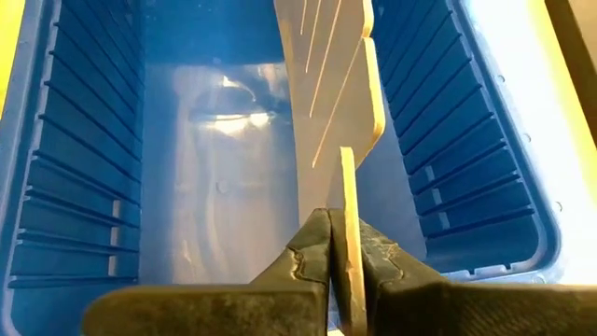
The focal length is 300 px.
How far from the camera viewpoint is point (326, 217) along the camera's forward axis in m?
0.10

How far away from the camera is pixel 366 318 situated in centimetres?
6.2

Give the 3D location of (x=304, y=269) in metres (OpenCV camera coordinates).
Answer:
(0.000, 0.021, 0.063)

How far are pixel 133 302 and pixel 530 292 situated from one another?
0.151ft

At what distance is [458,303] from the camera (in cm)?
3.5

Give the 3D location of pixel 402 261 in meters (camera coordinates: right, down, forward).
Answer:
(0.022, 0.020, 0.066)

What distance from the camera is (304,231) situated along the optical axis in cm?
8.4

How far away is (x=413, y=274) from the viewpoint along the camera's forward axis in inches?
2.38

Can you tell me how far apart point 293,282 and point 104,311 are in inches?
1.25

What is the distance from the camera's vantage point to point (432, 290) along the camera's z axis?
3.9cm

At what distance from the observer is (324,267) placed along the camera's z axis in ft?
0.21

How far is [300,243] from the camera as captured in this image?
7.6cm

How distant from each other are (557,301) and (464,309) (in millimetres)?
11

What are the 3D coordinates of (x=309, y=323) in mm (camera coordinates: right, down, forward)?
(1, 18, 36)

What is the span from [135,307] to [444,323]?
0.04 metres

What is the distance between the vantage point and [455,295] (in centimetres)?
3.5
